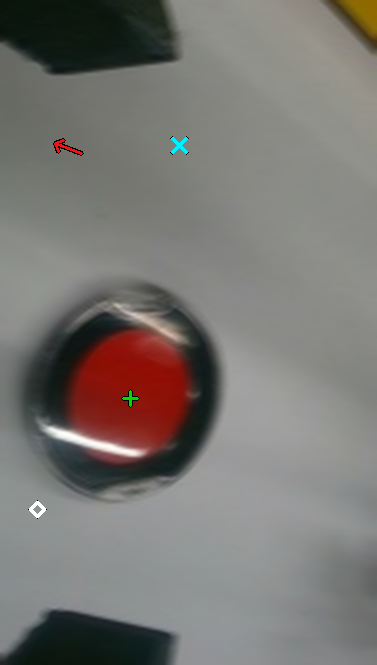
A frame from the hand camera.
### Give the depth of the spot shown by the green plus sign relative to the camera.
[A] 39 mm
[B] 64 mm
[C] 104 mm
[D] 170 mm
D

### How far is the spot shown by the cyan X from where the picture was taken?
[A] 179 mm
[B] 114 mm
A

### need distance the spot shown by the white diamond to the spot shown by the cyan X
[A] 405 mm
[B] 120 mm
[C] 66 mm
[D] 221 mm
B

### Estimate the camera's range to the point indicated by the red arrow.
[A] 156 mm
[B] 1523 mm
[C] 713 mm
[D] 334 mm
A

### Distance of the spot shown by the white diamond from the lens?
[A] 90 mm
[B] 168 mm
B

